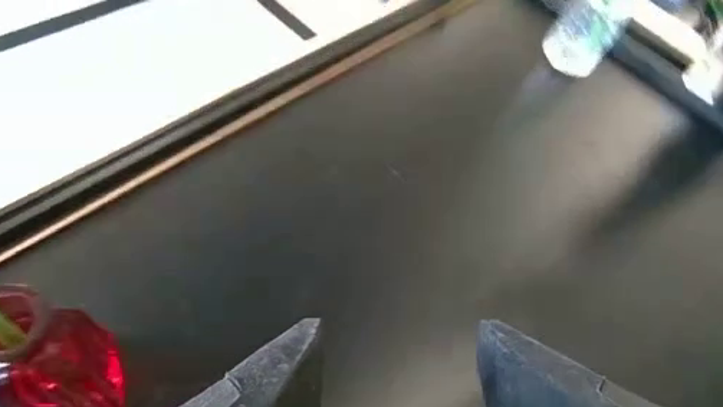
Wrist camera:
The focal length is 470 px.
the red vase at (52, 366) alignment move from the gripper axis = 7 inches left, 3 inches down
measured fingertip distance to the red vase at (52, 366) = 8 inches
